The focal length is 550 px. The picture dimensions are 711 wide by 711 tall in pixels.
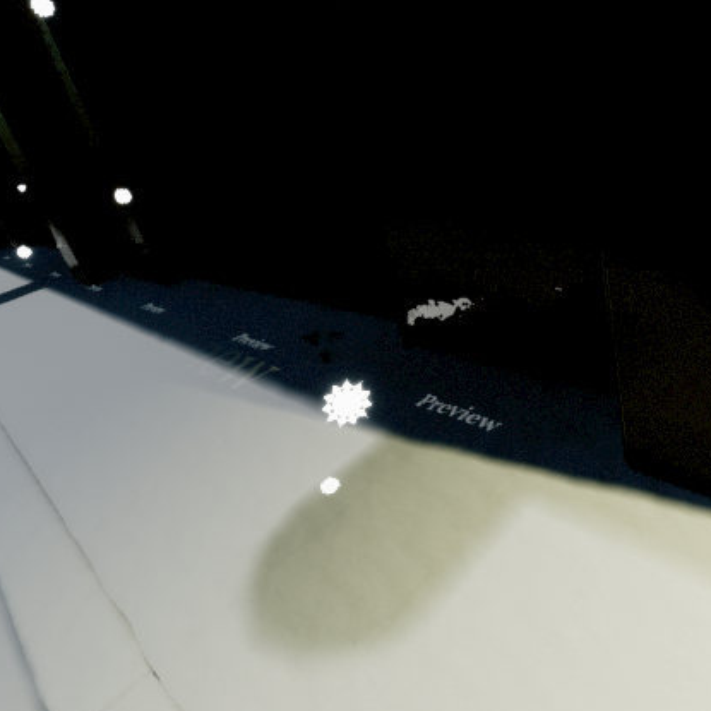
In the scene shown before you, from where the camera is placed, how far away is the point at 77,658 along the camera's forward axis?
2.70 m

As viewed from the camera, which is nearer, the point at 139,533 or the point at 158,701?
the point at 158,701

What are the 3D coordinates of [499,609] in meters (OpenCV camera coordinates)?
(0.58, 0.98, 2.19)

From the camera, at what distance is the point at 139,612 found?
283 centimetres

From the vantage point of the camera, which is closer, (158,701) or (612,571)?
(612,571)

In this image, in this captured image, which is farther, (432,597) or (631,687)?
(432,597)

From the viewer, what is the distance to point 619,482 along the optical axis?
2.50 meters

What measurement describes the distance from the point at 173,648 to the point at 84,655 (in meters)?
0.42

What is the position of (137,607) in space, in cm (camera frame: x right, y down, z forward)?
(-97, 115, 286)

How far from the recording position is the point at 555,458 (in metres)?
2.78

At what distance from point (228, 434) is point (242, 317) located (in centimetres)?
231

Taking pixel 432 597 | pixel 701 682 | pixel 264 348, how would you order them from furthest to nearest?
pixel 264 348 > pixel 432 597 > pixel 701 682

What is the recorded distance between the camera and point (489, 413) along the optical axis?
10.8 feet

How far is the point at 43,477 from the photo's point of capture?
4.27 metres

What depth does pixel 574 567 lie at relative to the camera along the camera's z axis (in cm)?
222

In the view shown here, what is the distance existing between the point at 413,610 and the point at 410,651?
163 mm

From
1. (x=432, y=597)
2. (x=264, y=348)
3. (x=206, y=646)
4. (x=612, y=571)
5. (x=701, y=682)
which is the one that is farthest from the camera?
(x=264, y=348)

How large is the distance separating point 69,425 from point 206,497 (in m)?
2.06

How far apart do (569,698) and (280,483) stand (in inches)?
74.9

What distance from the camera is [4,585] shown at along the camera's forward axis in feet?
10.9

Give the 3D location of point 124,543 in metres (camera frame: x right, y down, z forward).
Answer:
(-1.22, 1.00, 3.33)

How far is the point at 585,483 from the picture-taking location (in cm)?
257

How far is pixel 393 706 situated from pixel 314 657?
397mm
